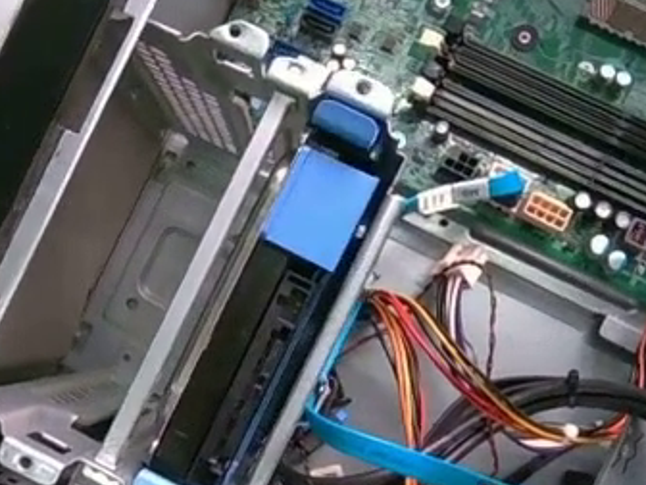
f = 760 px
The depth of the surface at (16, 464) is 18.7 cm.
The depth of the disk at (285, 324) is 19.8 cm.
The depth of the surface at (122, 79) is 25.6 cm.
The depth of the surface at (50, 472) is 18.7 cm.
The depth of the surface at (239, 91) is 23.5 cm.
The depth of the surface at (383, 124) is 19.9 cm.
